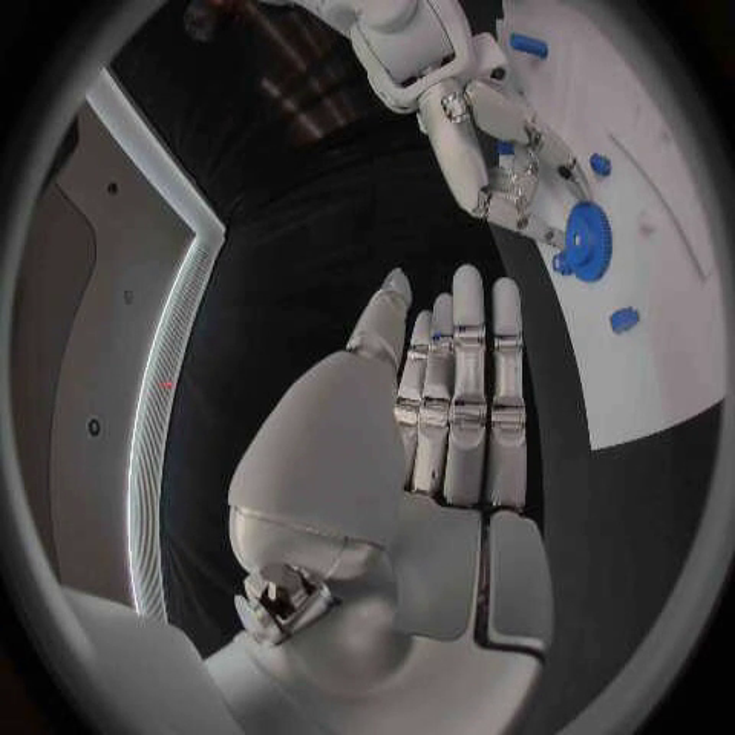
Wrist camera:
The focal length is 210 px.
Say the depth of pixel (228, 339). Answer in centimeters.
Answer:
107.1cm.
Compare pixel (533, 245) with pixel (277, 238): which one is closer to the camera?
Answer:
Pixel (533, 245).
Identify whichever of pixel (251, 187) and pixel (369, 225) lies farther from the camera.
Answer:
Pixel (251, 187).
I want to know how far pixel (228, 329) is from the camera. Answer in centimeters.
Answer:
109.8cm.
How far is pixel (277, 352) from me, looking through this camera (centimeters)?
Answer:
92.6cm.
